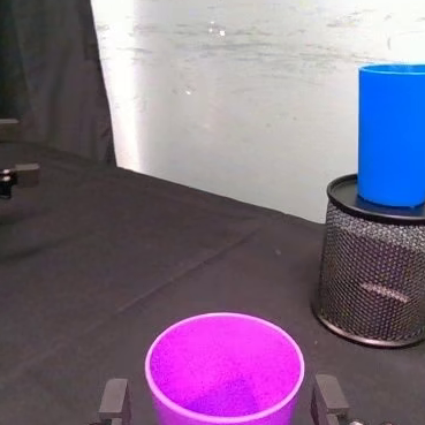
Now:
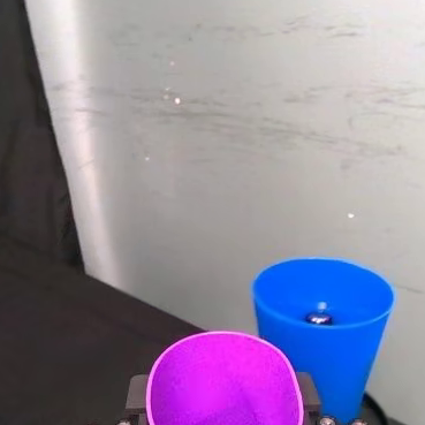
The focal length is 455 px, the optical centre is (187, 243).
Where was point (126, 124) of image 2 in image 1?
[169, 60]
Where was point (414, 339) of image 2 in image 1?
out of view
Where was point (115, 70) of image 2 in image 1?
[162, 7]
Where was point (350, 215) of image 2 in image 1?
hidden
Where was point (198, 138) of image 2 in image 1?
[241, 68]
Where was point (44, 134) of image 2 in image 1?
[91, 67]
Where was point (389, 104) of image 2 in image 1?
out of view
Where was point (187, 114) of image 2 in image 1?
[230, 46]
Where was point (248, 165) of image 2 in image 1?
[288, 91]
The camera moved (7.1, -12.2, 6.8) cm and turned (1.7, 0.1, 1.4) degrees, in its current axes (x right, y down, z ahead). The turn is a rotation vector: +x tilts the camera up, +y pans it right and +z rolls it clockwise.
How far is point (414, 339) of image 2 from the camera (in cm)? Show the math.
Same point in image 1: out of view, so can't triangulate
Estimated depth ≈ 65.5 cm
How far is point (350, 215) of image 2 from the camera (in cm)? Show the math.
Same point in image 1: hidden, so can't triangulate
Estimated depth ≈ 65.0 cm
